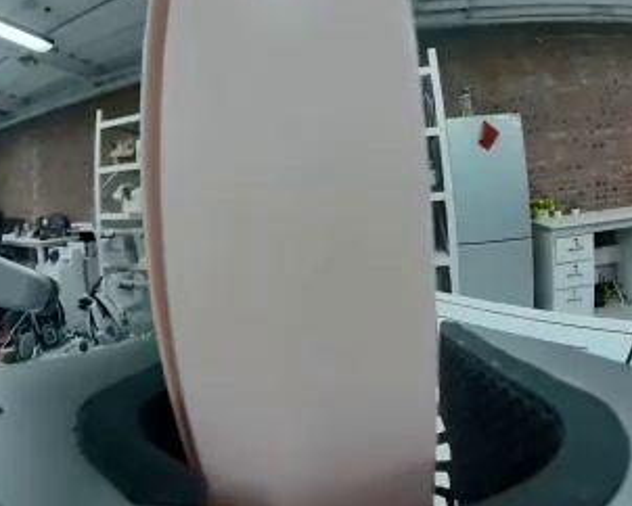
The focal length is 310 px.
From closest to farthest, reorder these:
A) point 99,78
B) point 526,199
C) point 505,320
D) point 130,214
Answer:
1. point 505,320
2. point 526,199
3. point 130,214
4. point 99,78

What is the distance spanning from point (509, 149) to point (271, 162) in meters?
2.289

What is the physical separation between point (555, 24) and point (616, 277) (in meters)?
2.439

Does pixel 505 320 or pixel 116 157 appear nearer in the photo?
pixel 505 320

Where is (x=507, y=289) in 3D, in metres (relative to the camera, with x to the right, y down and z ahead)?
(1.301, 0.304, 2.007)

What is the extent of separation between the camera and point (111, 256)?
2.651 m

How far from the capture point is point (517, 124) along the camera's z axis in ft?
5.805

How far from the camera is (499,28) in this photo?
2134 millimetres

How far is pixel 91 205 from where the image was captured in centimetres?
341.1

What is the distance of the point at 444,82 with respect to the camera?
239.0 cm

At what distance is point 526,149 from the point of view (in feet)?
7.605

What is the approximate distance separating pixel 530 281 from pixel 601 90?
1.998 m

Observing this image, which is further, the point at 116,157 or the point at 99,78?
the point at 99,78

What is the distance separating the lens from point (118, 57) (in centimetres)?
292.3

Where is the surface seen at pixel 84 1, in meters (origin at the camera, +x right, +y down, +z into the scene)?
(-2.143, -2.064, 1.875)

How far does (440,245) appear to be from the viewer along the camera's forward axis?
7.935 feet

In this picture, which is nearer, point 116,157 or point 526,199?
point 526,199

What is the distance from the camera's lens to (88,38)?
243.8cm

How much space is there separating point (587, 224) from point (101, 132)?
14.035ft

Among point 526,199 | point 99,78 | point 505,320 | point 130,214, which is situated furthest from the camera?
point 99,78

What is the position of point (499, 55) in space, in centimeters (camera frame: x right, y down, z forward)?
(167.8, -171.6, 220.0)

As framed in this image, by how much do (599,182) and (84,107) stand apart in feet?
18.967

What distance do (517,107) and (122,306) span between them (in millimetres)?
3957
